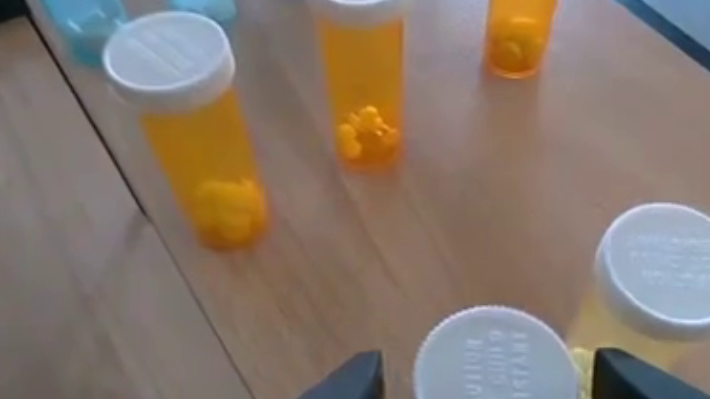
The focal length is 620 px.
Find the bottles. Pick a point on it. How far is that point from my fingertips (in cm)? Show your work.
Where the fingertips would meet: at (499, 372), depth ≈ 10.9 cm
Bottles: at (357, 48), depth ≈ 15.5 cm
Forward = object depth − fingertip depth = 15.5 − 10.9 = 4.6 cm
Right of the fingertips ≈ -3.1 cm
Down from the fingertips ≈ -7.4 cm
Straight-line distance = √(forward² + right² + down²) = √(4.6² + (-3.1)² + (-7.4)²) = 9.2 cm
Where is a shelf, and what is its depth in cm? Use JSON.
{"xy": [388, 251], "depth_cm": 17.5}
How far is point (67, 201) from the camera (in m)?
0.358
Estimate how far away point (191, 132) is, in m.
0.139
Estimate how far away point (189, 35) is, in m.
0.133
